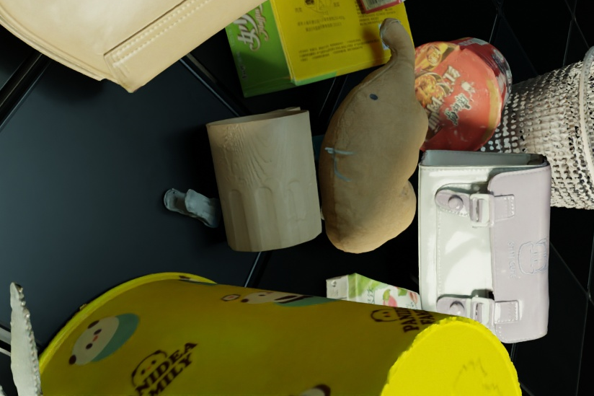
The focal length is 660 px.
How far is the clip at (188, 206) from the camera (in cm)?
53.2
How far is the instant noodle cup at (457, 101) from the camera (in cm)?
79.5
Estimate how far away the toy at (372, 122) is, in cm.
63.2
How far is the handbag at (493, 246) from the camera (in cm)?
73.1
